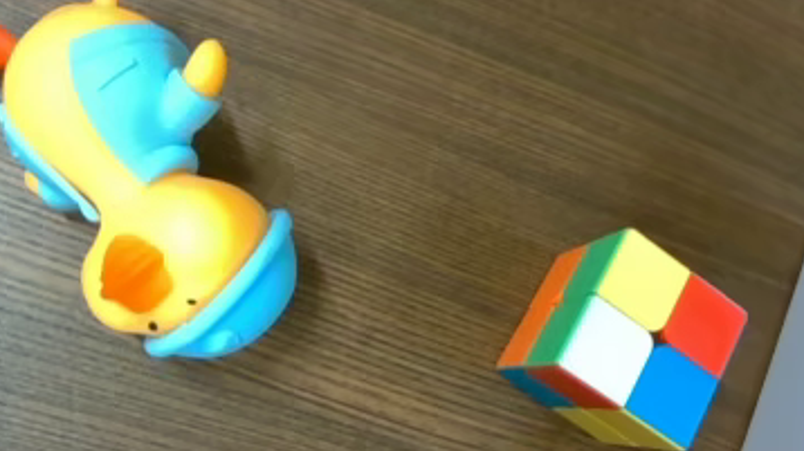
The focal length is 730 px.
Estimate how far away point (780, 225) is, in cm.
30.1
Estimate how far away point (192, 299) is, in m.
0.187
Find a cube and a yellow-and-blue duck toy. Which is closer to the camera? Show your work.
Cube: at (620, 348), depth ≈ 21.5 cm
Yellow-and-blue duck toy: at (111, 93), depth ≈ 18.5 cm
Compare the depths: 18.5 < 21.5
Closer to the camera: yellow-and-blue duck toy
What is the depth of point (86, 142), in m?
0.186
